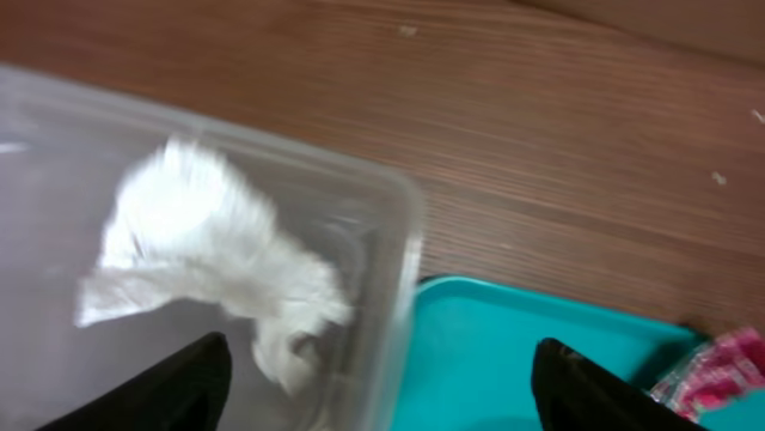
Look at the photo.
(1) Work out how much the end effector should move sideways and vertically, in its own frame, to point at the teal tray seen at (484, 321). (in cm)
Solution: right: 7.2 centimetres, then down: 11.6 centimetres
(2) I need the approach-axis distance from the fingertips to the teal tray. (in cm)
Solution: 14.5 centimetres
